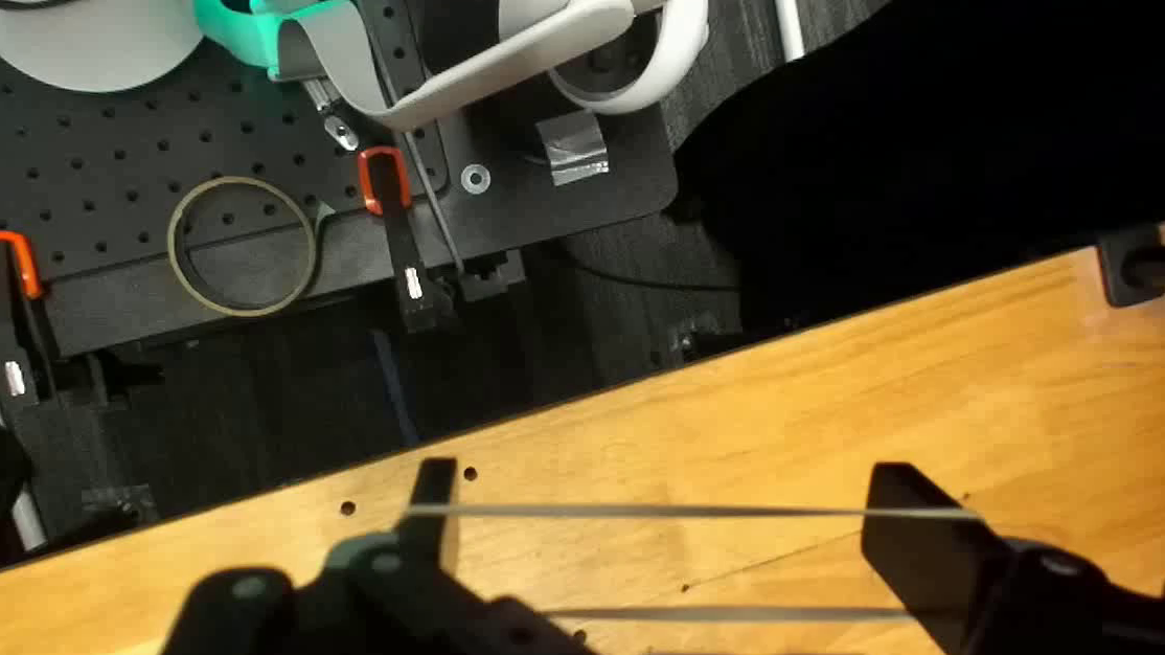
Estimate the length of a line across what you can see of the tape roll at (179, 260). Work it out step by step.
Actual span ≈ 8.4 cm
Edges: (167, 246), (316, 246)
Apparent span = 316 - 167 = 149 px
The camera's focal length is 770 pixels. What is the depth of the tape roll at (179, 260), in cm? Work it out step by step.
Distance = focal length · actual span / apparent span = 770 · 8.4 / 149 = 43.4 cm
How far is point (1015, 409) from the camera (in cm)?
53.3
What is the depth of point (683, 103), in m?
1.375
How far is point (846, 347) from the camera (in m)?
0.514
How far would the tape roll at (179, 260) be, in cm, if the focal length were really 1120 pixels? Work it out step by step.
Distance = focal length · actual span / apparent span = 1120 · 8.4 / 149 = 63.1 cm
